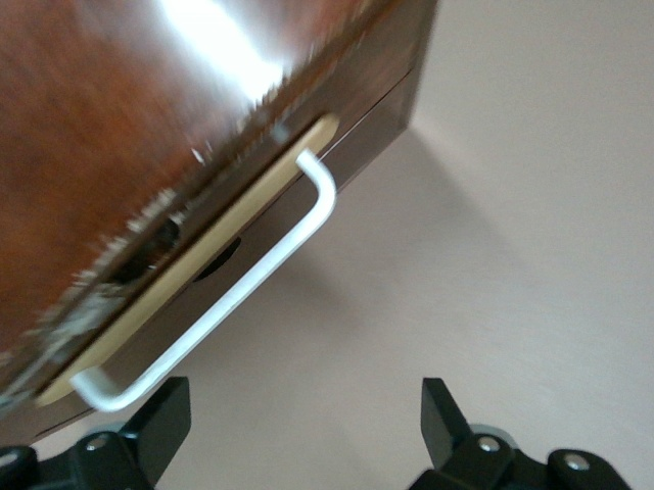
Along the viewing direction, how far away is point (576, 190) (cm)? 31.8
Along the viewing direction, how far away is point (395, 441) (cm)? 32.5
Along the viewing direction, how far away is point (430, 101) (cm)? 33.7
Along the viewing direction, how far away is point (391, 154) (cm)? 33.8
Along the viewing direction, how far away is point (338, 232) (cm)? 34.0
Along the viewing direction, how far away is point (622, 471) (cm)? 30.4
